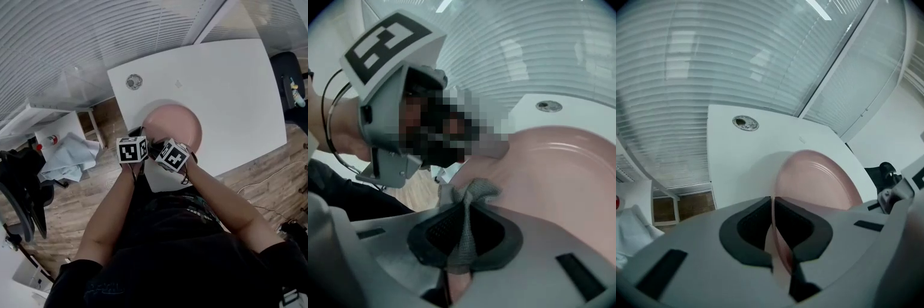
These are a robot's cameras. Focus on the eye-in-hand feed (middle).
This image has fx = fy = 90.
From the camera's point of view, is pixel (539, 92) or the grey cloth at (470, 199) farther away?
Pixel (539, 92)
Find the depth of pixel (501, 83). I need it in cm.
29.7 centimeters
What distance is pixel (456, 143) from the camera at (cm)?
7.4 centimeters
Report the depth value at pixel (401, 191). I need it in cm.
159.6 centimeters
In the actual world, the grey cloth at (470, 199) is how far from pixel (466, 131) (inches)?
3.3 inches
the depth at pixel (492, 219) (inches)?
2.4 inches
